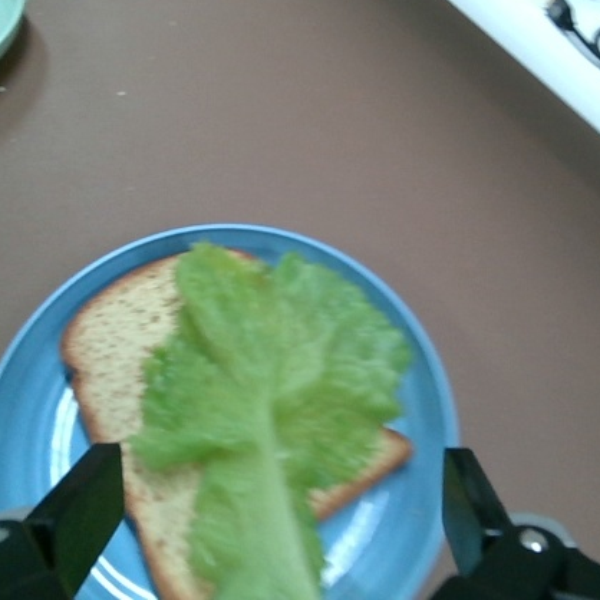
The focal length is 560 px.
### Someone wants to drag the blue plate at pixel (382, 543) to the lettuce. Do they drag it right or left in the picture?
Left.

### Looking at the frame, which way is the lettuce from the blue plate at pixel (382, 543), up or down?
Up.

